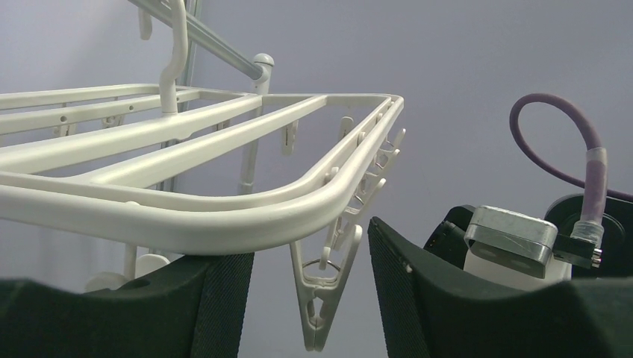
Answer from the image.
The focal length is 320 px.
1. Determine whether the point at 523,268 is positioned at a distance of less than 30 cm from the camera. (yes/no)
yes
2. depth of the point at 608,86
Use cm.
47.8 cm
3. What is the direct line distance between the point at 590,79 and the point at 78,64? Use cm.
79.4 cm
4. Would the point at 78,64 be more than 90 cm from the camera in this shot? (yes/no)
no
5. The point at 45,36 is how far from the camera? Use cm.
45.5 cm
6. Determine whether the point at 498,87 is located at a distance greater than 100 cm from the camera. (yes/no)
no
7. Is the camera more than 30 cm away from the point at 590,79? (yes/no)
yes
